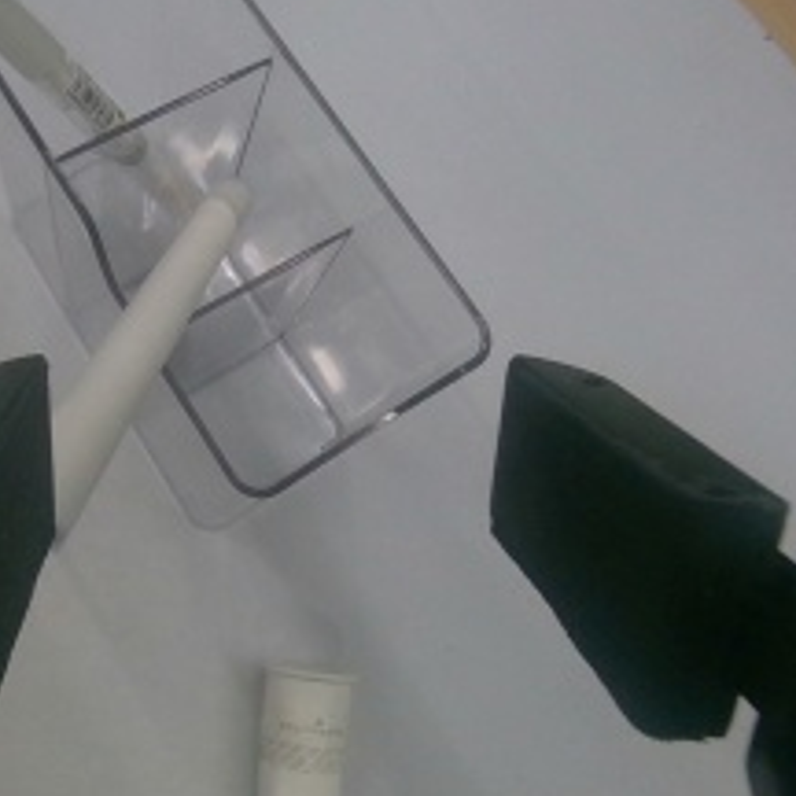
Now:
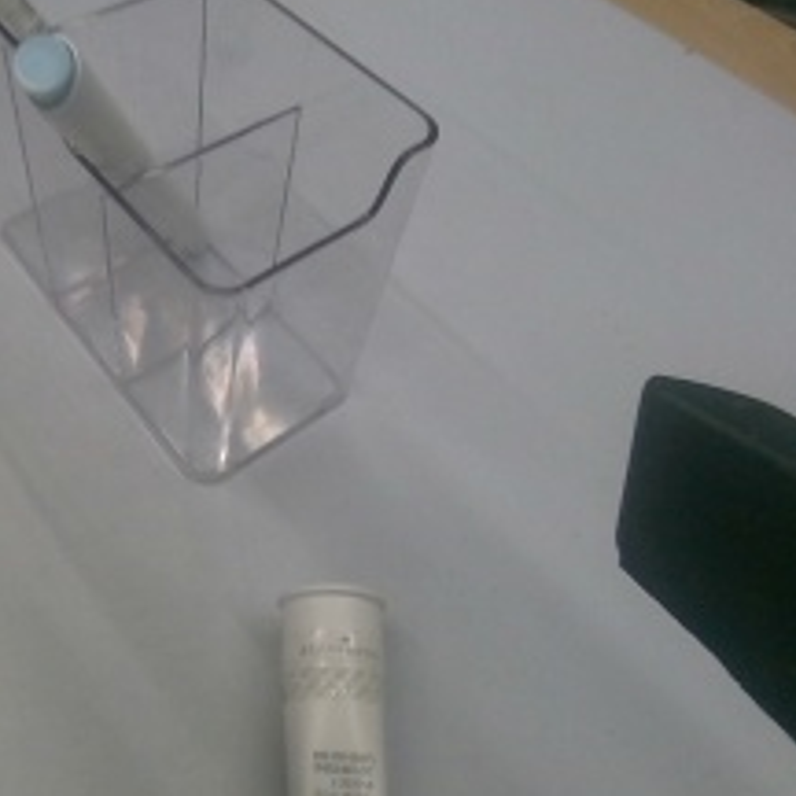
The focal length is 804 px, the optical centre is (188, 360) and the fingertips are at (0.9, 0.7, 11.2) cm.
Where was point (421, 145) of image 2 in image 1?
[466, 366]
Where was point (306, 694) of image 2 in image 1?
[281, 762]
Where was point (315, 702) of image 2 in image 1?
[287, 771]
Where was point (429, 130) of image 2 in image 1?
[476, 345]
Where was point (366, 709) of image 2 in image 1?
[329, 779]
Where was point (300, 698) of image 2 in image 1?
[275, 763]
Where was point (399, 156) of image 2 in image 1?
[443, 374]
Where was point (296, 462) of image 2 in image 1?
[295, 510]
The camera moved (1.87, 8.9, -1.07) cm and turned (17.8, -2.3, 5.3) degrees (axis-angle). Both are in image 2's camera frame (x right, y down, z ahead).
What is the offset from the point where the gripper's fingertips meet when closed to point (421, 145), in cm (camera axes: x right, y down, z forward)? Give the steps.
Same point in image 1: (466, 366)
Lens distortion: small
Corrected for the turn = (466, 366) rotated by (-17.8, 2.3, -5.3) degrees = (529, 597)
Shift in y = 597 - 145 = 452 px
Pixels from centre = 597 - 360 = 237 px
Depth = (focal length · move down - pixels from centre · move ahead) / shift = (804 · 8.9 - 237 · (-1.07)) / 452 = (7155.6 - (-253.59)) / 452 = 7409.19 / 452 = 16.4 cm
Right of the camera = (x - centre x) · depth / focal length = (421 - 188) · 16.4 / 804 = 4.8 cm
Down from the camera = (y - centre y) · depth / focal length = (145 - 360) · 16.4 / 804 = -4.4 cm
Offset = (right, down, depth) - fingertips = (4.8, -4.4, 16.4) - (0.9, 0.7, 11.2) = (3.9, -5.1, 5.2) cm
Between the fingers? no
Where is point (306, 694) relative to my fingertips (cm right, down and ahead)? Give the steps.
Same point in image 1: (281, 762)
Lens distortion: small
Corrected for the turn = (281, 762) rotated by (-17.8, 2.3, -5.3) degrees = (402, 1135)
Shift in y = 1135 - 694 = 441 px
Pixels from centre = 1135 - 360 = 775 px
Depth = (focal length · move down - pixels from centre · move ahead) / shift = (804 · 8.9 - 775 · (-1.07)) / 441 = (7155.6 - (-829.25)) / 441 = 7984.85 / 441 = 18.1 cm
Right of the camera = (x - centre x) · depth / focal length = (306 - 188) · 18.1 / 804 = 2.7 cm
Down from the camera = (y - centre y) · depth / focal length = (694 - 360) · 18.1 / 804 = 7.5 cm
Offset = (right, down, depth) - fingertips = (2.7, 7.5, 18.1) - (0.9, 0.7, 11.2) = (1.8, 6.8, 6.9) cm
Between the fingers? no
